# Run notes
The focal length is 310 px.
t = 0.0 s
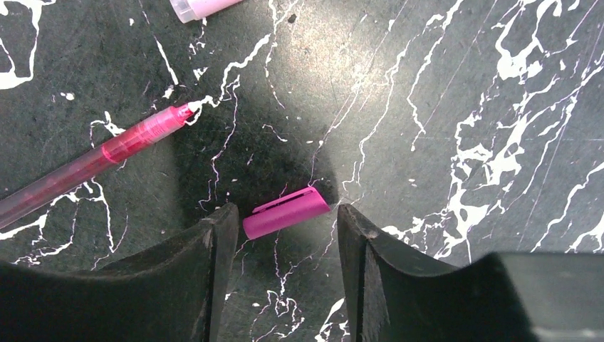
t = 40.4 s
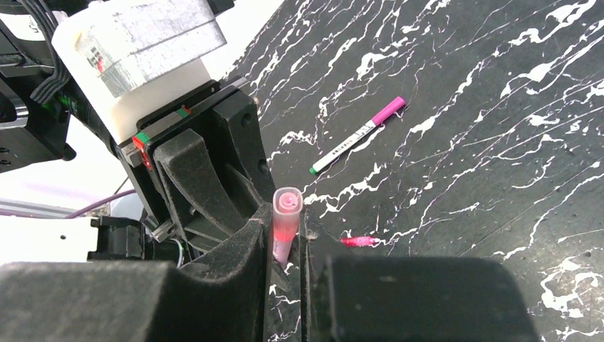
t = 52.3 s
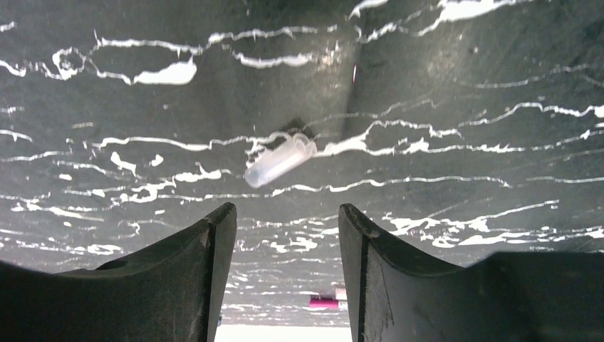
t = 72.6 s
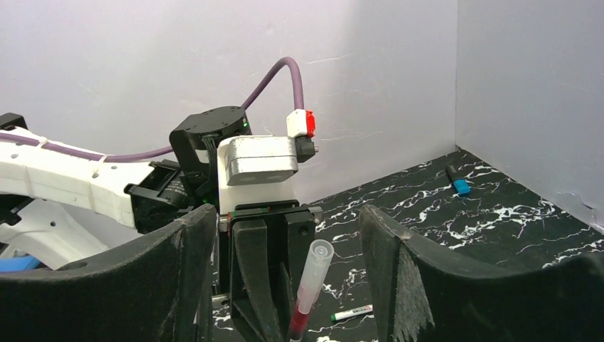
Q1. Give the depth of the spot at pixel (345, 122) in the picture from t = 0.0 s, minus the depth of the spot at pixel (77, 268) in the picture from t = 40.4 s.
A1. 4.4 inches

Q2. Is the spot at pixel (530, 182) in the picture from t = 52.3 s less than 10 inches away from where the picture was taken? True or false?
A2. True

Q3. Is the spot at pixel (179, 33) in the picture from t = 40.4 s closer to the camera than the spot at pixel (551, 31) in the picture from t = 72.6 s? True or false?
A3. True

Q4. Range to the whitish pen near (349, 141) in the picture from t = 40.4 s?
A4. 14.9 inches

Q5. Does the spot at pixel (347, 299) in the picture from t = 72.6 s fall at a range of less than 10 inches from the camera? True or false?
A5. False

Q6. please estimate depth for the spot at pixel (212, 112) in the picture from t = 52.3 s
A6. 5.1 inches

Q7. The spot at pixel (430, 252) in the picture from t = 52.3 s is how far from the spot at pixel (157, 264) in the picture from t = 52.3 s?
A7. 9.5 inches

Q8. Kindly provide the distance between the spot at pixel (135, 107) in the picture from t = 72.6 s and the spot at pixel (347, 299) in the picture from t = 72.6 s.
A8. 22.1 inches

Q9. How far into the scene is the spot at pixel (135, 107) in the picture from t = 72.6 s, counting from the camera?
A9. 24.8 inches

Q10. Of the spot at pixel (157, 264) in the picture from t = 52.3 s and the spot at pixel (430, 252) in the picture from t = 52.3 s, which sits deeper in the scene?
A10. The spot at pixel (430, 252) in the picture from t = 52.3 s

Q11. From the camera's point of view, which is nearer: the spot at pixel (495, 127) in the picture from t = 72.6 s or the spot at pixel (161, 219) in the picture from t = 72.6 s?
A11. The spot at pixel (161, 219) in the picture from t = 72.6 s

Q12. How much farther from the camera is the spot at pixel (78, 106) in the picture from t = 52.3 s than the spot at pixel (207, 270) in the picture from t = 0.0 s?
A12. 1.3 inches

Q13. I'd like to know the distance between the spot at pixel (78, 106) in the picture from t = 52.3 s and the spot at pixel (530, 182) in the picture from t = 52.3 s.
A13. 8.8 inches

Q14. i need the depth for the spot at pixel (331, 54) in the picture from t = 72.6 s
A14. 26.5 inches

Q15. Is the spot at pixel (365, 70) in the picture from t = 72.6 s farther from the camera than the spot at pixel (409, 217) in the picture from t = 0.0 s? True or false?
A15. True

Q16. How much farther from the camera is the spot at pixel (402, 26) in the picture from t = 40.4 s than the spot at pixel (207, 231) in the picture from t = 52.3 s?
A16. 11.2 inches

